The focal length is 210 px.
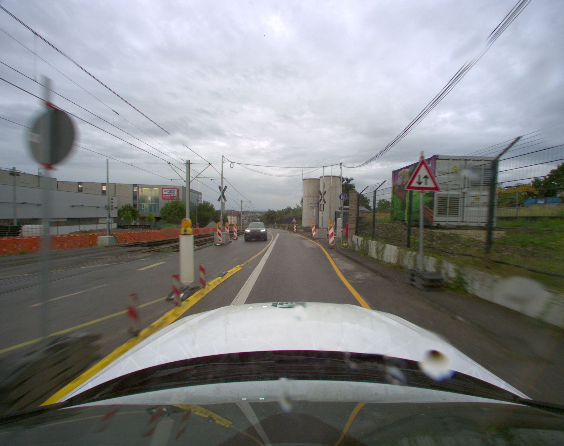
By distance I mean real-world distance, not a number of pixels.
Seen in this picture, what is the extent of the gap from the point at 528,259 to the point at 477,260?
75 centimetres

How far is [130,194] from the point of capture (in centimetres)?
7617

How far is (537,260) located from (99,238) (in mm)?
22366

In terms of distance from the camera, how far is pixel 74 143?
2183 millimetres

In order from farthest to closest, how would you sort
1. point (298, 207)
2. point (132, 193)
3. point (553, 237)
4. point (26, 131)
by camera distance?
1. point (132, 193)
2. point (298, 207)
3. point (553, 237)
4. point (26, 131)

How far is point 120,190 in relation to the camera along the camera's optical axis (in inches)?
2985

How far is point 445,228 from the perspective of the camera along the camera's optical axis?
8688 mm

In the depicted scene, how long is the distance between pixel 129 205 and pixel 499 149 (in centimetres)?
7998

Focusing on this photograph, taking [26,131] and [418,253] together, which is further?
[418,253]

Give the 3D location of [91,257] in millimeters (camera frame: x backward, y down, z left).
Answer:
(-9473, 1598, 8720)

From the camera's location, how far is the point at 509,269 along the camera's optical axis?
3.65 meters

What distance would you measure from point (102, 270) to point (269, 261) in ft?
18.3

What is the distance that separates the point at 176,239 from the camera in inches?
880

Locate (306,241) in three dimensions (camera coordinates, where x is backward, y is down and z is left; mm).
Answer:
(-17435, 1575, -1680)

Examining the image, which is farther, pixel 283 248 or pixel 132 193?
pixel 132 193

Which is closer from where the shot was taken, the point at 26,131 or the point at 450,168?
the point at 26,131

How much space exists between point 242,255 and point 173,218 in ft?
208

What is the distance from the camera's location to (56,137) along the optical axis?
1.89 meters

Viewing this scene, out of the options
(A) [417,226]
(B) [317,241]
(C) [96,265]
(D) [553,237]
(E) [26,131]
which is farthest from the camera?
(B) [317,241]

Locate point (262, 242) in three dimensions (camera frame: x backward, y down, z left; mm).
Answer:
(-15958, 1574, 1770)

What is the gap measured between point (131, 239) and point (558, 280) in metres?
25.2

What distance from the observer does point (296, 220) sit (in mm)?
44539

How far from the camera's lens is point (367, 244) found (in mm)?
9120
